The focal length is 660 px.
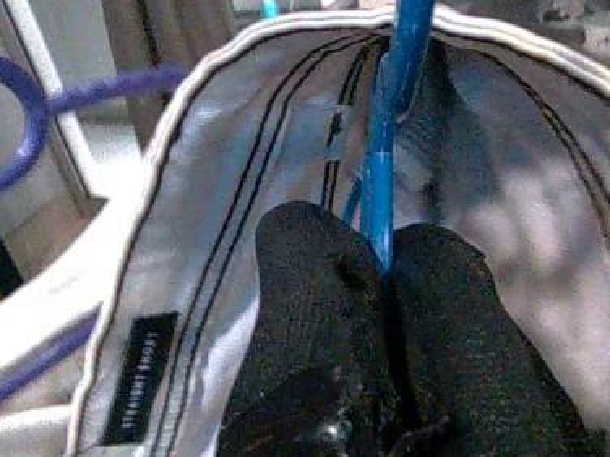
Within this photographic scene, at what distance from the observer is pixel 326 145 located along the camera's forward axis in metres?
0.128

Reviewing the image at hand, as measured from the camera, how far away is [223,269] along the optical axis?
138mm

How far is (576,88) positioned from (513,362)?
43 mm

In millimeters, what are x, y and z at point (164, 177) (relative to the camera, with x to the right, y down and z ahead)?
(-27, -10, 125)

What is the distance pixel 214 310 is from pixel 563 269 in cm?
7.2

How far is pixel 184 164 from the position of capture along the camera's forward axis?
0.407 ft

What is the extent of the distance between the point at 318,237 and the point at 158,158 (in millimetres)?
50

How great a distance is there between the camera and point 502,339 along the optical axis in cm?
6.8

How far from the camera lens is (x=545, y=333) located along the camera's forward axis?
111mm

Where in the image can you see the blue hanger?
(409, 15)

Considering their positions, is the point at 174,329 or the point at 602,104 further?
the point at 174,329

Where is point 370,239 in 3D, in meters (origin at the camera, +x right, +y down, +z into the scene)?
(0.009, 0.001, 0.090)

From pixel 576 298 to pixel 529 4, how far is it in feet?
2.319

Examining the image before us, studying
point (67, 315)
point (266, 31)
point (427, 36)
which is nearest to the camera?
point (427, 36)

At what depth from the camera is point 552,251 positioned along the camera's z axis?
0.111 meters

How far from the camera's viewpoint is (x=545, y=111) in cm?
9.7

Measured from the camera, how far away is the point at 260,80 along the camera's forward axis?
11.4cm

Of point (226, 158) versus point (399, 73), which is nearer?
point (399, 73)
